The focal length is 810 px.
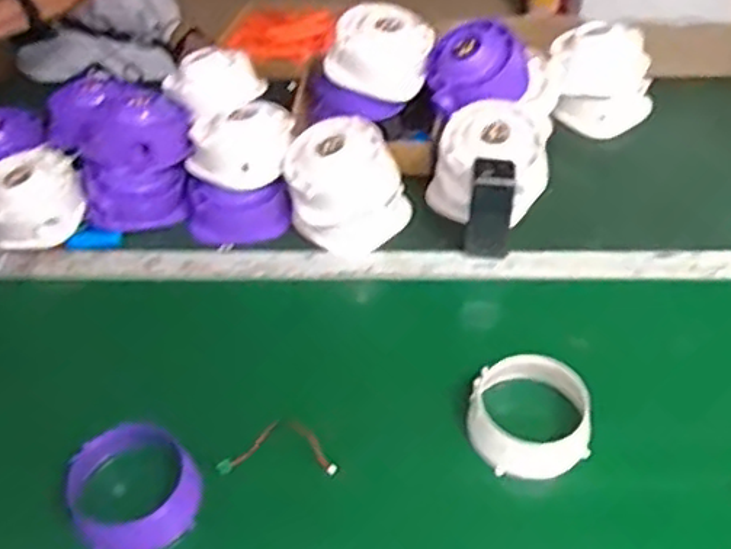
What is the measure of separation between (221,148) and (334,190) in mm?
150

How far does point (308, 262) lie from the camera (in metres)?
1.010

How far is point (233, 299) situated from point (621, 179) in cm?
58.2

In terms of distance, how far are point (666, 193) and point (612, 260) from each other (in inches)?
7.94

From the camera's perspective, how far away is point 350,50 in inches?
41.09

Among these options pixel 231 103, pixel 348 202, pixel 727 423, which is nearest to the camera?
pixel 727 423

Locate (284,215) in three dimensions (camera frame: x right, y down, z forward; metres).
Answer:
(-0.104, -0.075, 1.035)

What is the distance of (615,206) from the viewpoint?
115.8 cm

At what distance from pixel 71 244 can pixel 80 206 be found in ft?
0.162

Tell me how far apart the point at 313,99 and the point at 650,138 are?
1.604 ft

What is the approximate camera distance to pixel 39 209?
0.986 m

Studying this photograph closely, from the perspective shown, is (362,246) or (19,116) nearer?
(362,246)

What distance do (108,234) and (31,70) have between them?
576 millimetres

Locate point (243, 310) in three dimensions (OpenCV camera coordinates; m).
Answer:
(-0.148, 0.043, 0.982)

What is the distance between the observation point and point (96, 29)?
4.703 ft

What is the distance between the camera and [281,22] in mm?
1643

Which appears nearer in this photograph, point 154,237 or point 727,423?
point 727,423

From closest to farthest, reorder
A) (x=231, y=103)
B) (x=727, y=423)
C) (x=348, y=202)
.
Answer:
(x=727, y=423) < (x=348, y=202) < (x=231, y=103)

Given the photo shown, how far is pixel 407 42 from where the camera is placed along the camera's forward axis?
41.18 inches

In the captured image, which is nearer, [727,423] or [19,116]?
[727,423]

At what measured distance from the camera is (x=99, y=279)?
1010 millimetres

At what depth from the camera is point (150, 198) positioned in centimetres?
104.0

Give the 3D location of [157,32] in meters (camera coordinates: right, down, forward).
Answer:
(-0.378, -0.441, 1.478)
